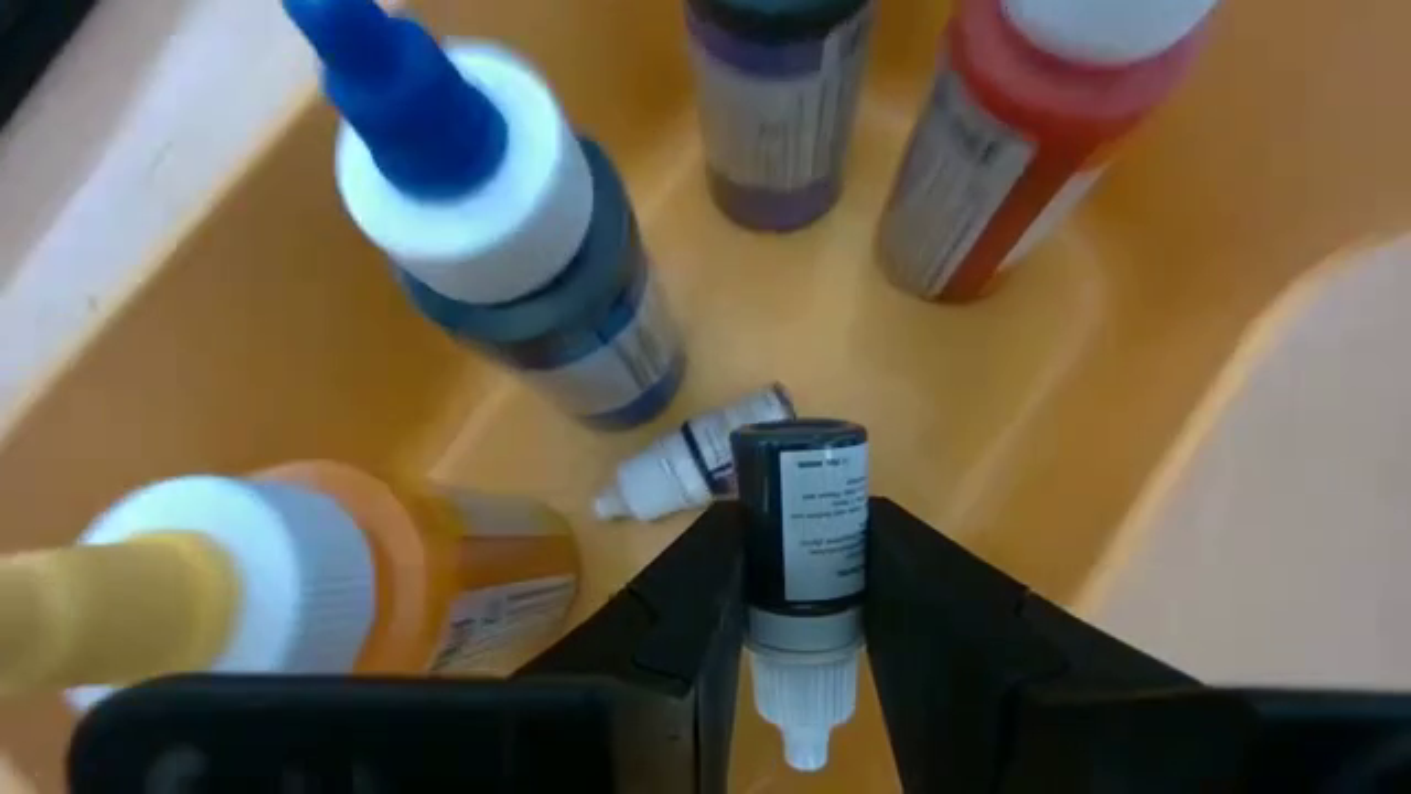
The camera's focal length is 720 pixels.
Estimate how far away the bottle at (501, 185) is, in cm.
8.3
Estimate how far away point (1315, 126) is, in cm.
11.7
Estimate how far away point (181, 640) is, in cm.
6.7
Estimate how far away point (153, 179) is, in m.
0.193
